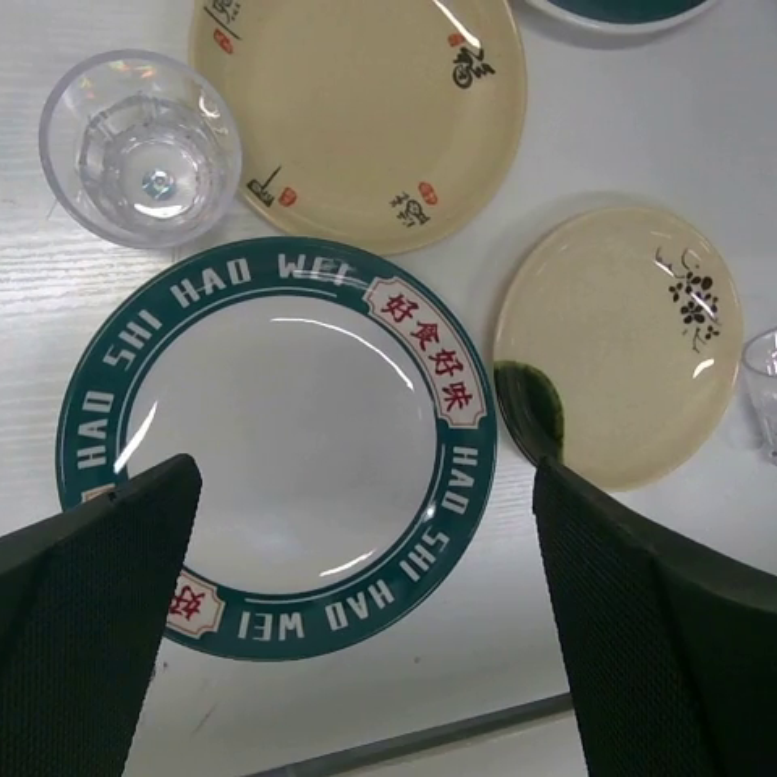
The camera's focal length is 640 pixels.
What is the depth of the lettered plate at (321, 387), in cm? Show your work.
Real size: about 20.2 cm
Opposite edges: (155, 279), (414, 606)
Size in pixels = sqrt((414 - 155)^2 + (606 - 279)^2) = 417 px
Depth = focal length * real size / size in pixels = 640 * 20.2 / 417 = 31.0 cm
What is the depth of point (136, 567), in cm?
11.1
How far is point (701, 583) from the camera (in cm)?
7.5
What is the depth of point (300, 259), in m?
0.283
